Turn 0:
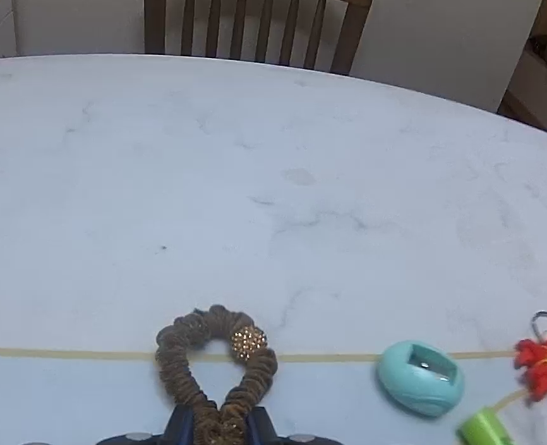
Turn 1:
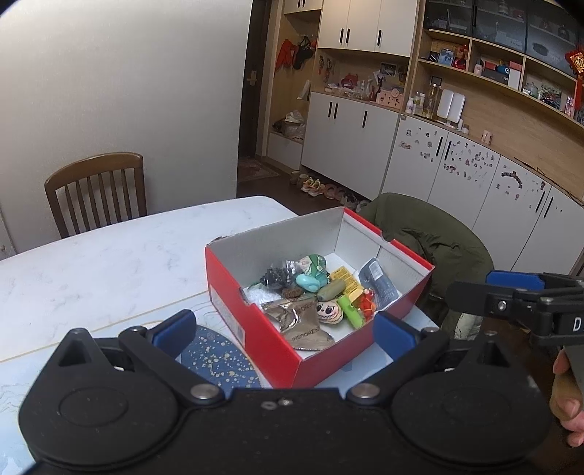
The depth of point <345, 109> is 212.1 cm.
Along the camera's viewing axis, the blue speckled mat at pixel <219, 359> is 33.7 cm out.
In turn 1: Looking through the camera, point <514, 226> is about 130.1 cm away.
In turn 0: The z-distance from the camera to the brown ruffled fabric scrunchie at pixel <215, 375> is 18.5 cm.
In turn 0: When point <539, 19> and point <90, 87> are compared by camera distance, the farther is point <539, 19>.
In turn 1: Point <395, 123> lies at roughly 180.5 cm from the camera.
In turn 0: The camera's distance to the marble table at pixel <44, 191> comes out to 25.0 cm.
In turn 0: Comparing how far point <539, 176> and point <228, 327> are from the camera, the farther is point <539, 176>.
